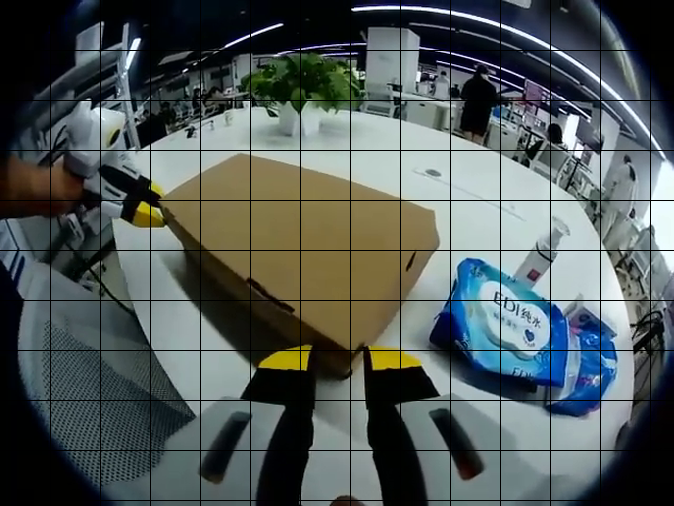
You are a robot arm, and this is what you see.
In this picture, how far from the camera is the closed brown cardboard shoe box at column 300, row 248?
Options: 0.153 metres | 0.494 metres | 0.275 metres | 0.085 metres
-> 0.153 metres
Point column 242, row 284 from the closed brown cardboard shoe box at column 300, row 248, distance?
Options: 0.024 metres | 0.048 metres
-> 0.048 metres
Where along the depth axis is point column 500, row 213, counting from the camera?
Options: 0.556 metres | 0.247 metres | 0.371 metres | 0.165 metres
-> 0.371 metres
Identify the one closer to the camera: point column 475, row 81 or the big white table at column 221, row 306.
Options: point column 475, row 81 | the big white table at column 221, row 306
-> the big white table at column 221, row 306
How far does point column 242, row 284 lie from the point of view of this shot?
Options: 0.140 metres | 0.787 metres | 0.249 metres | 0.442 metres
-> 0.140 metres
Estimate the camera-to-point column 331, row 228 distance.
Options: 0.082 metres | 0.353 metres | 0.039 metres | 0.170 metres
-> 0.170 metres
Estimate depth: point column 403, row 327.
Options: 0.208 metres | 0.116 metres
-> 0.208 metres
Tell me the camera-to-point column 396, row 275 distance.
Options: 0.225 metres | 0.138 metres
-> 0.138 metres
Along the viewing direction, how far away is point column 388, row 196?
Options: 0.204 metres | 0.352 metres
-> 0.204 metres
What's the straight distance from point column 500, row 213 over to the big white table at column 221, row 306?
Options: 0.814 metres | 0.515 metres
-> 0.515 metres
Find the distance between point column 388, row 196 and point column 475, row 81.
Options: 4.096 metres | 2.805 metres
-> 2.805 metres
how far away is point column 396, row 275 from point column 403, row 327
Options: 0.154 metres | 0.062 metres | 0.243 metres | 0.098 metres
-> 0.098 metres
